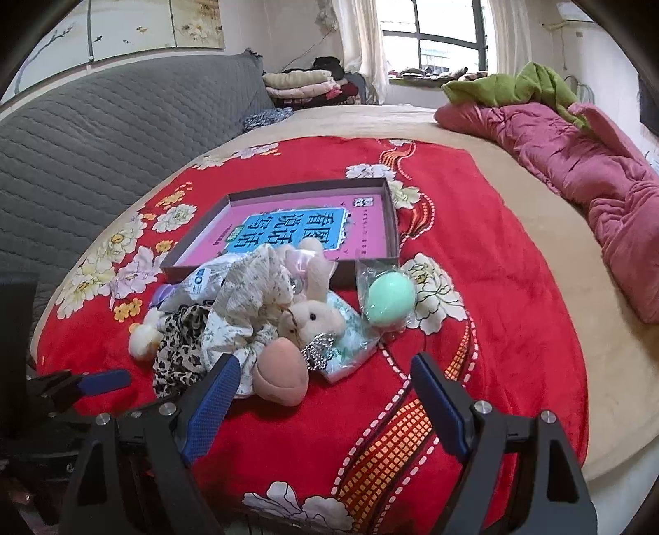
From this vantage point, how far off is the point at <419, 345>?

Estimated at 20.2 cm.

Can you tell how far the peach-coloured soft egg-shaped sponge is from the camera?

About 15.3 cm from the camera.

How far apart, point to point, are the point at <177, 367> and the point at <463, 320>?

About 23.8 cm.

